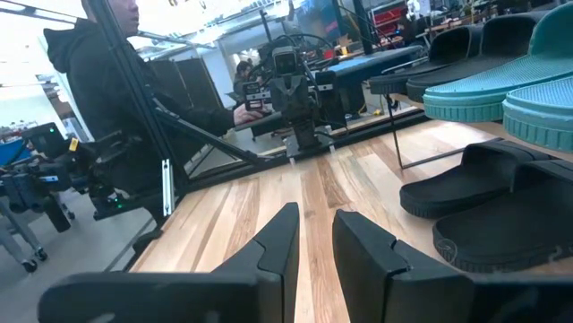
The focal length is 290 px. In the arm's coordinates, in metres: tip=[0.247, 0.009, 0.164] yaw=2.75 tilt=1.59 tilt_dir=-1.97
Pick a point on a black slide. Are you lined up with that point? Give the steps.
Black slide: at (476, 182)
Going straight down, the gripper lands: below the image
Gap right in the image ≈ 0.200 m
Gap up in the image ≈ 0.249 m
Image right, in the arm's axes = (cos(yaw), sin(yaw)) = (cos(2.75), sin(2.75)) = (-0.924, 0.382)
Image up, in the arm's axes = (-sin(yaw), cos(yaw)) = (-0.382, -0.924)
Move = gap right × image right + gap up × image up = 0.200 × (-0.924, 0.382) + 0.249 × (-0.382, -0.924) = (-0.280, -0.154) m
New position = tip + move = (0.247, 0.009) + (-0.280, -0.154) = (-0.033, -0.145) m
Distance to move = √((-0.280)² + (-0.154)²) = 0.320 m
Lined up (within 0.02 m)? 0.320 ≥ 0.02, so no
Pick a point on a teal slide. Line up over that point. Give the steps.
Teal slide: at (462, 101)
Going straight down, the gripper lands: below the image
Gap right in the image ≈ 0.124 m
Gap up in the image ≈ 0.127 m
Image right, in the arm's axes = (cos(yaw), sin(yaw)) = (cos(2.75), sin(2.75)) = (-0.924, 0.382)
Image up, in the arm's axes = (-sin(yaw), cos(yaw)) = (-0.382, -0.924)
Move = gap right × image right + gap up × image up = 0.124 × (-0.924, 0.382) + 0.127 × (-0.382, -0.924) = (-0.163, -0.070) m
New position = tip + move = (0.247, 0.009) + (-0.163, -0.070) = (0.084, -0.061) m
Distance to move = √((-0.163)² + (-0.070)²) = 0.177 m
Already lined up (within 0.02 m)? 0.177 ≥ 0.02, so no
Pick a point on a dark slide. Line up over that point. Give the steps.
Dark slide: at (454, 48)
Going straight down, the gripper lands: below the image
Gap right in the image ≈ 0.243 m
Gap up in the image ≈ 0.358 m
Image right, in the arm's axes = (cos(yaw), sin(yaw)) = (cos(2.75), sin(2.75)) = (-0.924, 0.382)
Image up, in the arm's axes = (-sin(yaw), cos(yaw)) = (-0.382, -0.924)
Move = gap right × image right + gap up × image up = 0.243 × (-0.924, 0.382) + 0.358 × (-0.382, -0.924) = (-0.361, -0.238) m
New position = tip + move = (0.247, 0.009) + (-0.361, -0.238) = (-0.114, -0.229) m
Distance to move = √((-0.361)² + (-0.238)²) = 0.432 m
Already lined up (within 0.02 m)? 0.432 ≥ 0.02, so no
